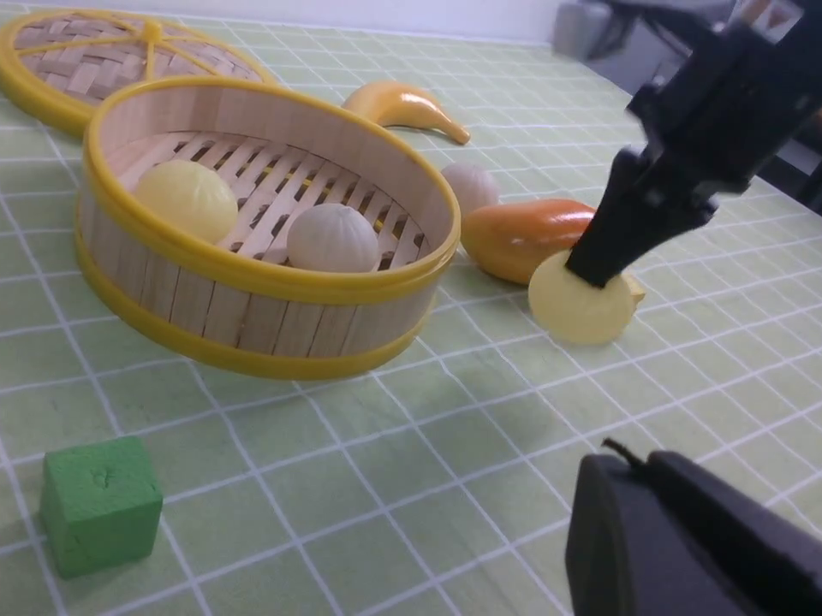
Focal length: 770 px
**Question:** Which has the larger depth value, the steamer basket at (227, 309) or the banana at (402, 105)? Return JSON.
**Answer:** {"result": "banana"}

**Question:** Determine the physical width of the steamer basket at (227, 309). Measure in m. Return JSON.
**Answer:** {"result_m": 0.195}

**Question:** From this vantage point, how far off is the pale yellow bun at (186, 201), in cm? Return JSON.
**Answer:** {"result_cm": 40.0}

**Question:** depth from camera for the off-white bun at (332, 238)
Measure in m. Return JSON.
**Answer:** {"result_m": 0.407}

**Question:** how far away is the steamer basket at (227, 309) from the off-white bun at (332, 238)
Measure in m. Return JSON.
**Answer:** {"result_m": 0.072}

